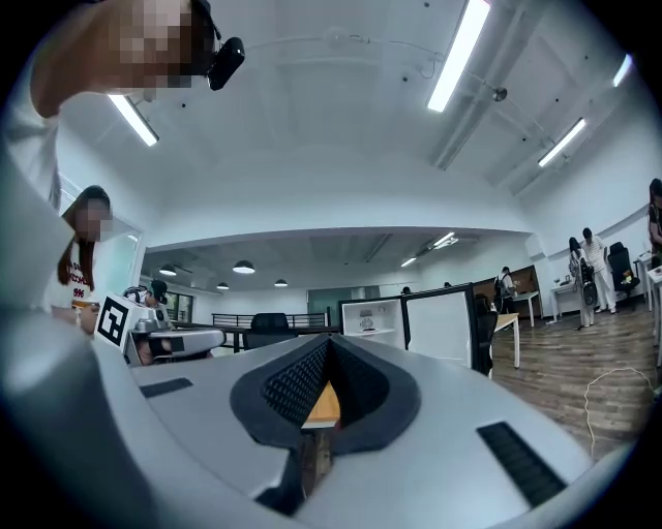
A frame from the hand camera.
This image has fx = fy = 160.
Question: Camera-to-point at (x=368, y=167) range?
(A) 7.5 ft
(B) 4.1 ft
Answer: (A)

Question: If you measured from the camera, how much farther would the point at (x=308, y=158) be than the fridge seen at (x=371, y=316)?
(A) 2.5 ft
(B) 5.9 ft
(C) 3.9 ft
Answer: (C)

Question: What's the z-distance of the point at (x=462, y=152) from the camera?
(A) 6.5 ft
(B) 2.4 ft
(C) 10.6 ft
(D) 3.9 ft
Answer: (A)

Question: Find the depth of the point at (x=194, y=186).
(A) 12.7 ft
(B) 6.9 ft
Answer: (B)

